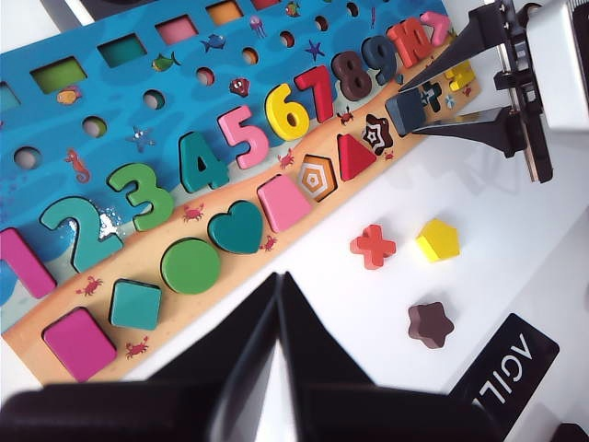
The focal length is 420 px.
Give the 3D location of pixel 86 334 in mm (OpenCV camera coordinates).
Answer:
(-114, 60, 222)

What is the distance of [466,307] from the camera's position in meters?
0.342

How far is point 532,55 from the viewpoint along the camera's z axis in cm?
22.5

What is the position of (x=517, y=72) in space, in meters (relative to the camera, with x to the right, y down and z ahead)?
(0.152, -0.105, 0.296)

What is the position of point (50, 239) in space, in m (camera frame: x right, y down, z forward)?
(-0.133, 0.010, 0.222)

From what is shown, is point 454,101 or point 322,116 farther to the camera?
point 454,101

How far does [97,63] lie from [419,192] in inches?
10.27

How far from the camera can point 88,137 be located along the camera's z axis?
0.236 m

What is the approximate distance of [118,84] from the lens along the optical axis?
0.808ft

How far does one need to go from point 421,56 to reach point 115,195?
0.946 ft

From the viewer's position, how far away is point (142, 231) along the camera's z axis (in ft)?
0.806

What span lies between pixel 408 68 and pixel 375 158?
4.00 inches

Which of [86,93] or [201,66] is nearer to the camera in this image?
[86,93]

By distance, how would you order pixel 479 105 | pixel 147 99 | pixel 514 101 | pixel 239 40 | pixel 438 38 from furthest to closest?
pixel 479 105 → pixel 438 38 → pixel 514 101 → pixel 239 40 → pixel 147 99

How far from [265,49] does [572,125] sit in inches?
7.90

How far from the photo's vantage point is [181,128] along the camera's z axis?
0.262 metres

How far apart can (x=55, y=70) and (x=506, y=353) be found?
1.368ft

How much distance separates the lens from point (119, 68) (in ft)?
0.812

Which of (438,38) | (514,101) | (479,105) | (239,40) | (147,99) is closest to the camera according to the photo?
(147,99)

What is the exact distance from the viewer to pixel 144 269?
0.245 metres

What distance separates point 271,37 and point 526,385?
374 millimetres

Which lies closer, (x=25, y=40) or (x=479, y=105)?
(x=25, y=40)

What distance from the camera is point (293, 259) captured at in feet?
0.981
